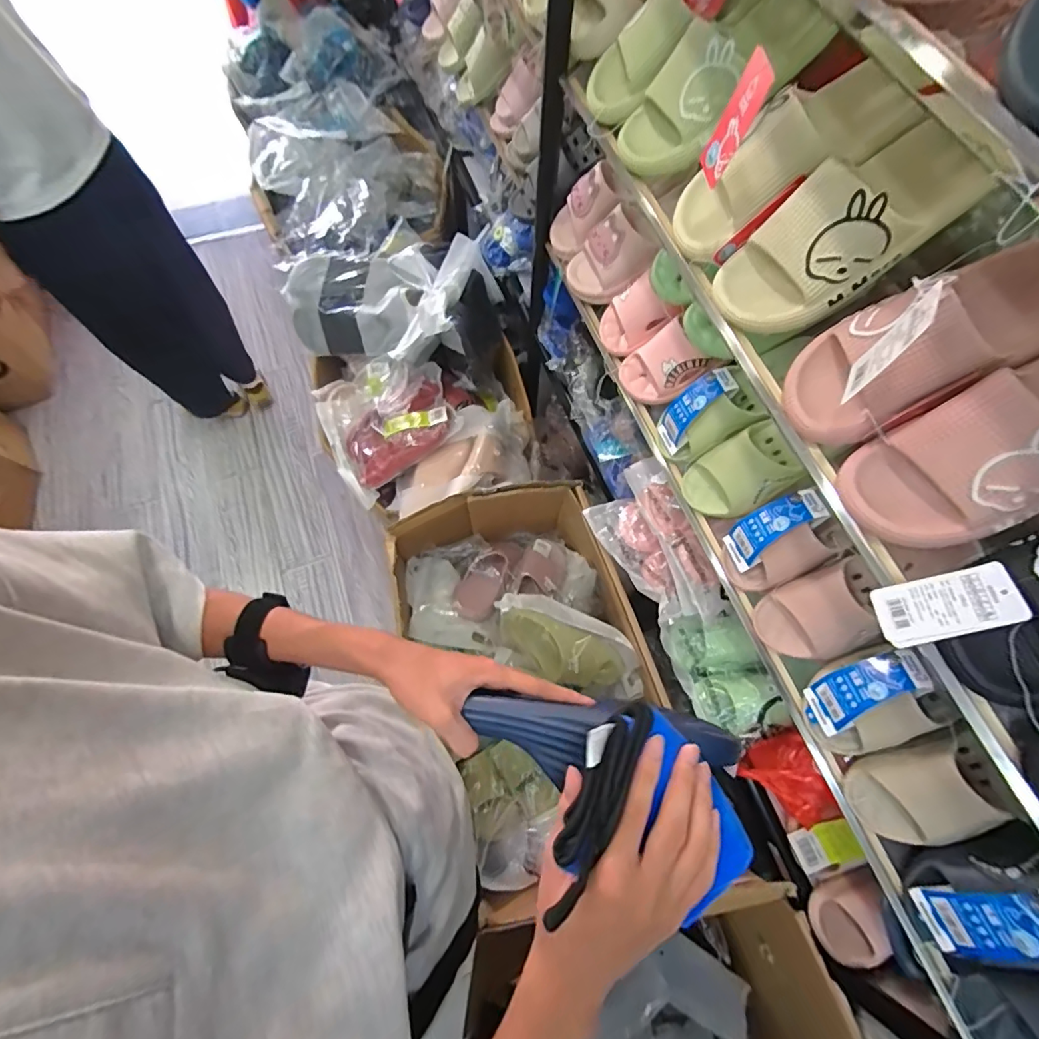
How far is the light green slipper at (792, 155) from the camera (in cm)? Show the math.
Opposite edges: (672, 225), (897, 81)
True size parallel to the image plane: about 27.6 cm
Apparent size = sqrt((897 - 672)^2 + (225 - 81)^2) = 267 px
Focal length: about 500 px
Depth = focal length * true size / apparent size = 500 * 27.6 / 267 = 51.7 cm
